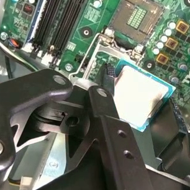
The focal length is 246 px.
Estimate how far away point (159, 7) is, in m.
0.236
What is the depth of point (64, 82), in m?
0.106
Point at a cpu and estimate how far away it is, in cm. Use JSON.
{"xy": [138, 95], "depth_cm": 14.8}
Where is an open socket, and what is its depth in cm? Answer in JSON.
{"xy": [135, 18], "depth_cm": 24.2}
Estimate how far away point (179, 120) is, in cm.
13.5
